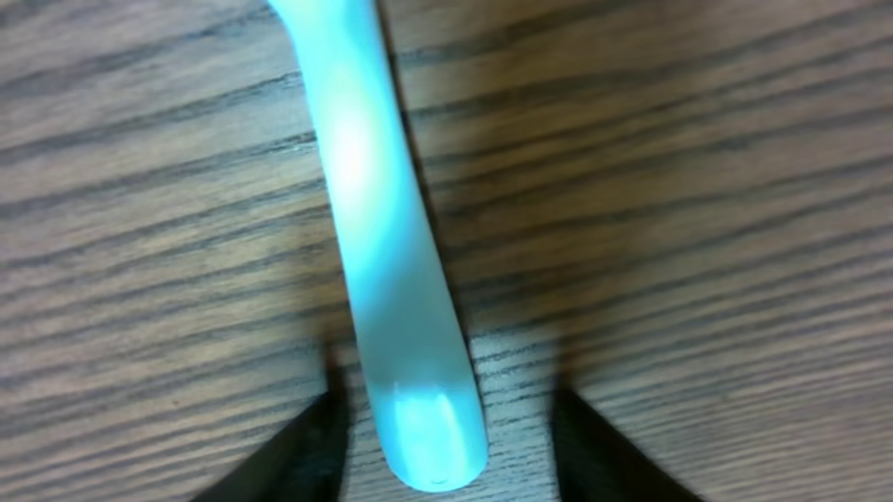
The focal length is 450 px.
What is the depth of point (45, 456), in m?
0.102
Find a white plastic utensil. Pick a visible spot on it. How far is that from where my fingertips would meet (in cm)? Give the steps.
Where the fingertips would meet: at (441, 415), depth ≈ 9.5 cm
White plastic utensil: at (413, 356), depth ≈ 8.0 cm
Forward = object depth - fingertip depth = 8.0 - 9.5 = -1.5 cm
Right of the fingertips ≈ -0.5 cm
Down from the fingertips ≈ -1.6 cm
Distance = √(forward² + right² + down²) = √((-1.5)² + (-0.5)² + (-1.6)²) = 2.2 cm
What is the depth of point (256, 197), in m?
0.075
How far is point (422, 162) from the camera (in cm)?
7.2
